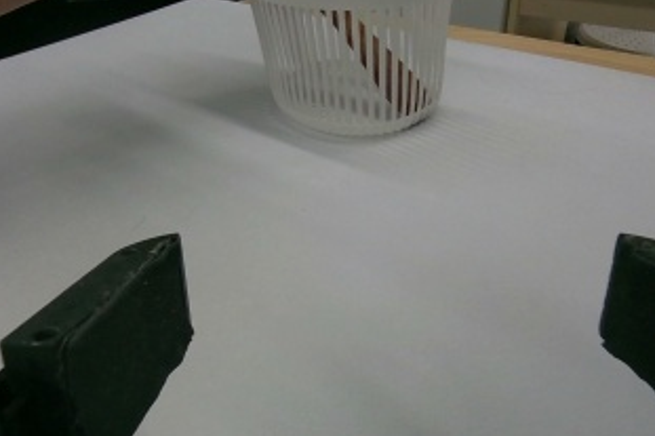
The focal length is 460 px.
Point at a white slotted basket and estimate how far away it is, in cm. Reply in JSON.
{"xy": [354, 60], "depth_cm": 26.6}
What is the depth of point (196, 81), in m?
0.401
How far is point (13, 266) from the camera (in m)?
0.231
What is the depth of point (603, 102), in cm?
32.0
